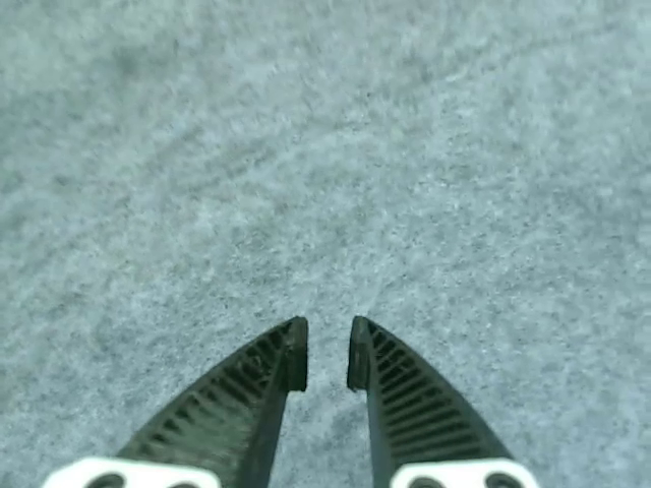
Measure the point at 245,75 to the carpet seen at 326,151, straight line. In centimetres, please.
Close to 4.5 cm.
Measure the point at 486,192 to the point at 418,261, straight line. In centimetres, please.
Close to 3.5 cm.
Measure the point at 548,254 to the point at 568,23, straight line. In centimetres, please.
Close to 8.9 cm.
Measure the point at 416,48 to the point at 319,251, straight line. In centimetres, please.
Close to 8.6 cm.
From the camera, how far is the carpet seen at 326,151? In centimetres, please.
Its depth is about 16.8 cm.
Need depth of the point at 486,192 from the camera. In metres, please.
The depth is 0.161 m.
